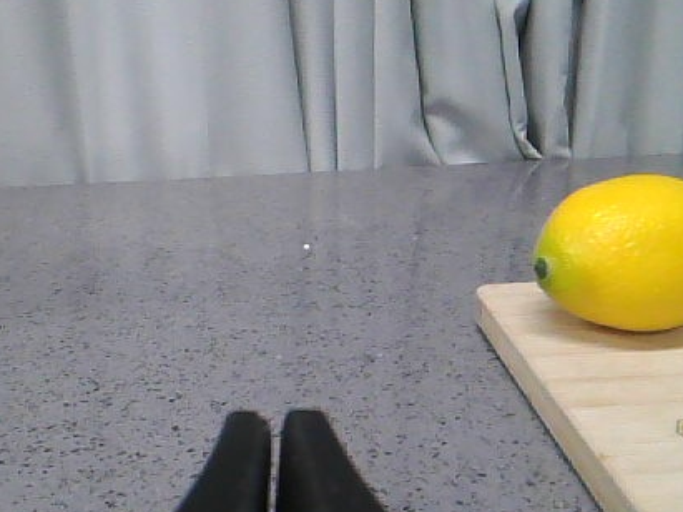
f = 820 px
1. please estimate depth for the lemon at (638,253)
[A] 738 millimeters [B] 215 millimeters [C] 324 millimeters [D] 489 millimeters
C
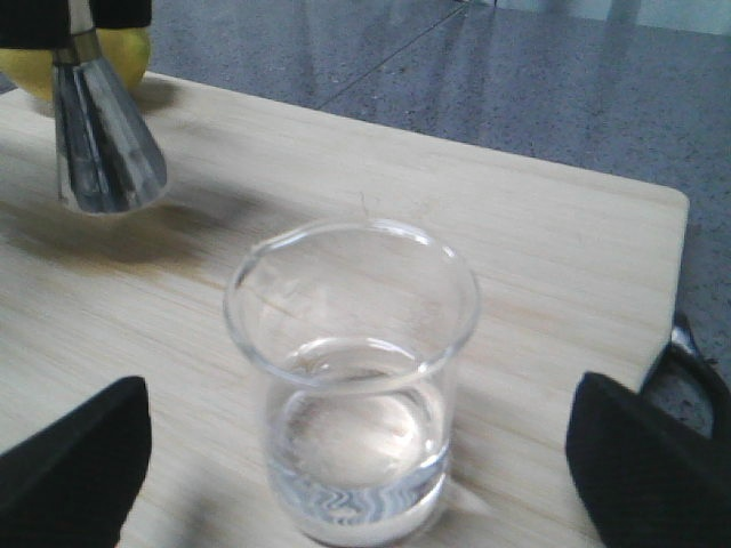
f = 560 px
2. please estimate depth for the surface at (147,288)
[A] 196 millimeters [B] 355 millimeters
A
